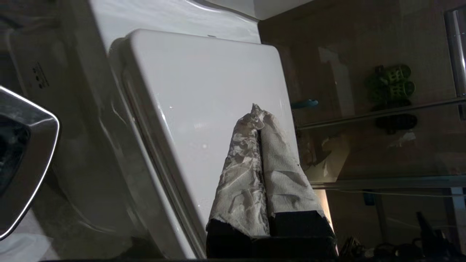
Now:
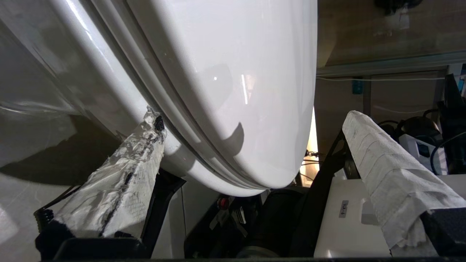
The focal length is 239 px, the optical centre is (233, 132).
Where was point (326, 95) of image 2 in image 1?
[341, 205]
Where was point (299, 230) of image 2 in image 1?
out of view
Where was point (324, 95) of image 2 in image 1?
[339, 204]
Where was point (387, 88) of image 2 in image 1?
[398, 202]
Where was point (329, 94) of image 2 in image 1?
[344, 204]
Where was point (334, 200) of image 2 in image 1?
out of view
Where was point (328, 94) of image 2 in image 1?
[343, 204]
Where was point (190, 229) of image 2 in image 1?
out of view
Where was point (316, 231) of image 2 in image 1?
out of view
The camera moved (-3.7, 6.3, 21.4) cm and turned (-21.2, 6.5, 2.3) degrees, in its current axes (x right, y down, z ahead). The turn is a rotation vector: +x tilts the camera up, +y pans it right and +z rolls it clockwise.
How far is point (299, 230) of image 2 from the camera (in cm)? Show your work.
In image 1: out of view, so can't triangulate
Estimated depth ≈ 37.3 cm
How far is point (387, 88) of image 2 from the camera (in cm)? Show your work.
In image 1: (398, 202)
Lens distortion: small
Corrected for the turn = (398, 202) rotated by (21.2, -6.5, -2.3) degrees = (357, 105)
Shift in x = 357 - 387 = -30 px
Pixels from centre = 357 - 233 = 124 px
Depth = (focal length × move right - pixels from centre × move ahead) / shift = (239 × (-3.7) - 124 × 21.4) / (-30) = (-884.3 - 2653.6) / (-30) = -3537.9 / (-30) = 117.9 cm
